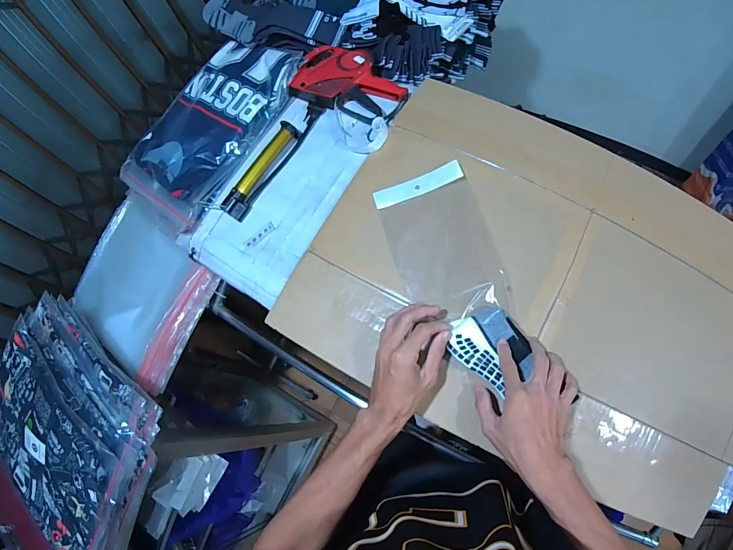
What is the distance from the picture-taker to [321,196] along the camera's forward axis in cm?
65.9

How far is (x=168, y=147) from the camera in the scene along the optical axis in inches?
28.19

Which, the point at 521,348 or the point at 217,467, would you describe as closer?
the point at 521,348

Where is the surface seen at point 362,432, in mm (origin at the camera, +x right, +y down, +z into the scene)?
(-9, 191, 471)

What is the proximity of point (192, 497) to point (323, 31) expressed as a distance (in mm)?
967

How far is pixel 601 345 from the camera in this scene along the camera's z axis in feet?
1.597

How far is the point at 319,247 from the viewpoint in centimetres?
62.1

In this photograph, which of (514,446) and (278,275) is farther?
(278,275)

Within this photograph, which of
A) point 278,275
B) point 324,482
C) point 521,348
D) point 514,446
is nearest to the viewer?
point 514,446

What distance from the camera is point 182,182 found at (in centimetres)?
66.9

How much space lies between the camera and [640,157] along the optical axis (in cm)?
151.0

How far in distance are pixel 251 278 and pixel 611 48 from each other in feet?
5.071

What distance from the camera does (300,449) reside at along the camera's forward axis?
1358 millimetres

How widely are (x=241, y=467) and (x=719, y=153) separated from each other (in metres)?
1.879

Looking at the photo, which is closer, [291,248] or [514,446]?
[514,446]

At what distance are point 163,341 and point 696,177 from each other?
6.010 feet

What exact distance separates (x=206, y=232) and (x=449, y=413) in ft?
1.628

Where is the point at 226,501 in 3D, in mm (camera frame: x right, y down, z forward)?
(-375, 553, 866)

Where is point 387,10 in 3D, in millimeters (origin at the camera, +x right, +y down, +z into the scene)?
(21, -543, 709)

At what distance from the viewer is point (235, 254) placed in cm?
65.2

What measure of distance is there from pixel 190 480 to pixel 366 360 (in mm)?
451

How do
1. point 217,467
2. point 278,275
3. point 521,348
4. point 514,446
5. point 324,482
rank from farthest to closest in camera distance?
point 217,467
point 278,275
point 521,348
point 324,482
point 514,446

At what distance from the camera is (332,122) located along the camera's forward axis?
0.690m
